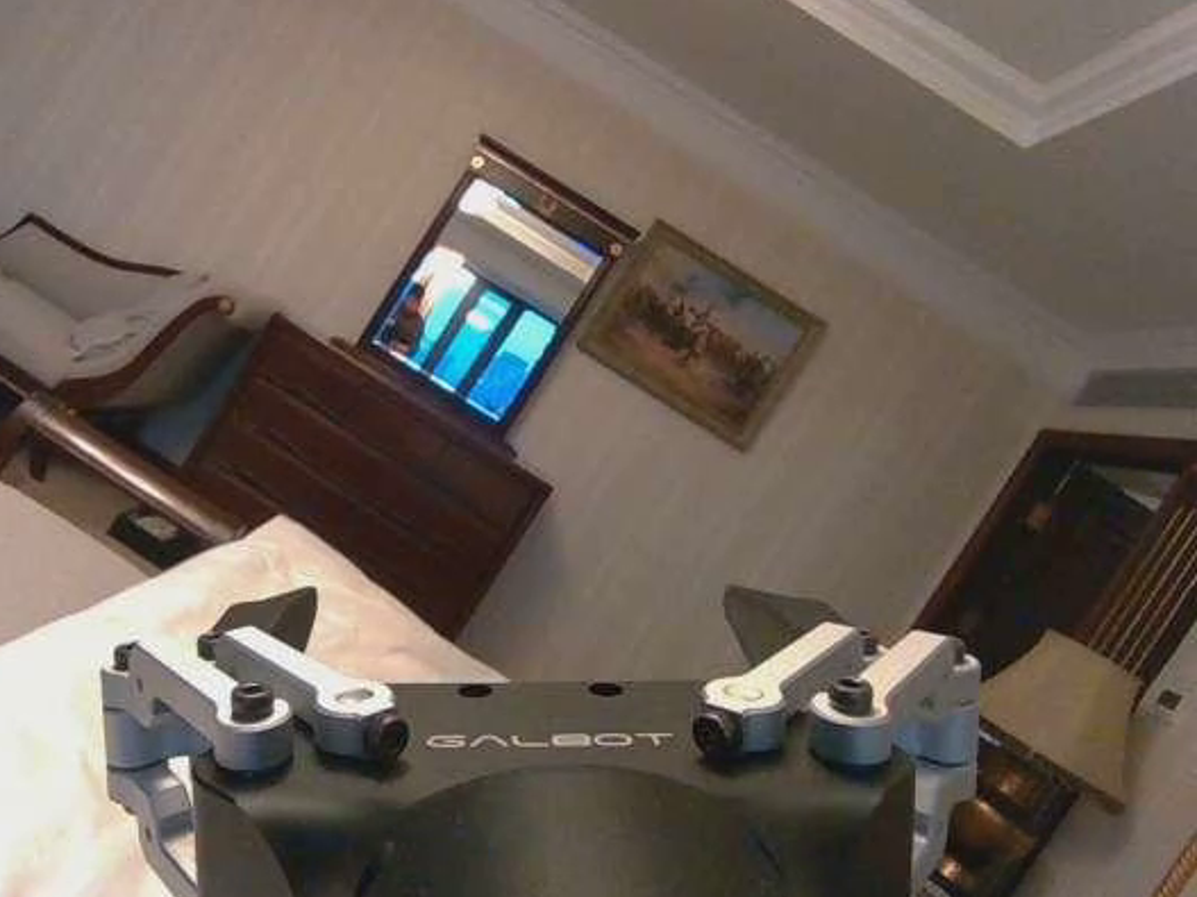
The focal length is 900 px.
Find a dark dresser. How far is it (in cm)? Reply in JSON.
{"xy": [321, 439], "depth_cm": 310.4}
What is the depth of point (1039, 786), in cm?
229.3
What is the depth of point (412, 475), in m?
3.095
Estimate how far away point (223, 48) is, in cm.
359.2
